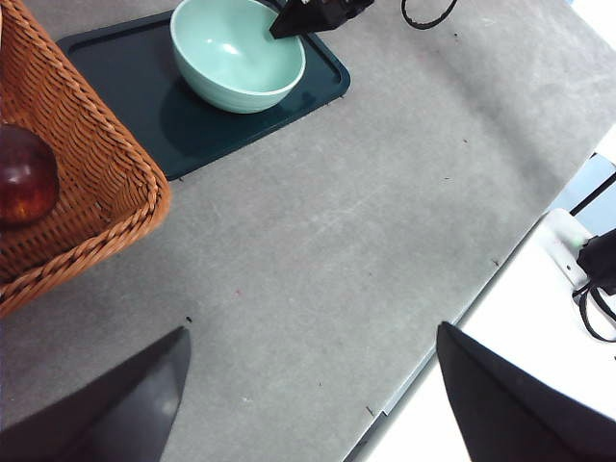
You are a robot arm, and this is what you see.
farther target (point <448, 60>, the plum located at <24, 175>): point <448, 60>
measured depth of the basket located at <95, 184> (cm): 32.8
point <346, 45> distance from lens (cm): 53.6
